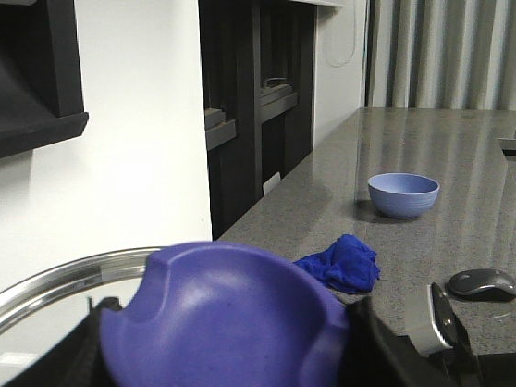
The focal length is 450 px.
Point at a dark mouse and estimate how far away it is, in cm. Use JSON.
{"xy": [482, 284], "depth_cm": 70.1}
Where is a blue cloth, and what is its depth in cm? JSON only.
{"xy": [341, 265], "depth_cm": 76.7}
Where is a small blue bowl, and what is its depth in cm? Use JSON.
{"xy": [402, 195], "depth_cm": 94.8}
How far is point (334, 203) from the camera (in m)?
1.113
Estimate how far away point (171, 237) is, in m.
0.767
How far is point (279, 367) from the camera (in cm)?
11.2
